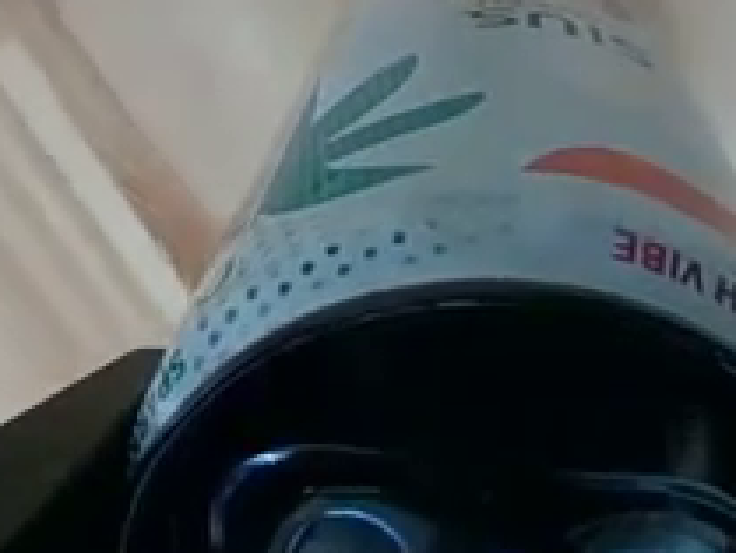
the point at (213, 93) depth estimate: 23 cm
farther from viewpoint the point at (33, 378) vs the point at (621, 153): the point at (33, 378)
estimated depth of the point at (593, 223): 8 cm
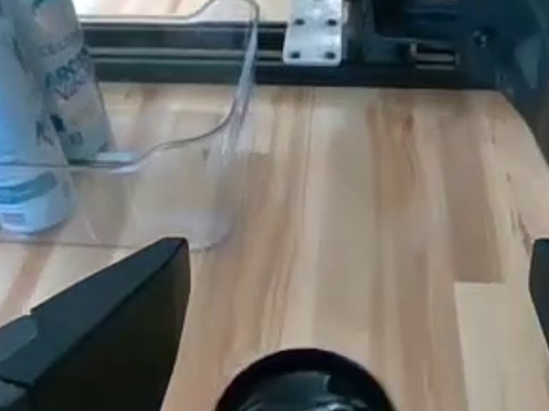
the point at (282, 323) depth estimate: 37 cm
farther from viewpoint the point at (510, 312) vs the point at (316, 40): the point at (316, 40)
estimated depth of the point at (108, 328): 8 cm
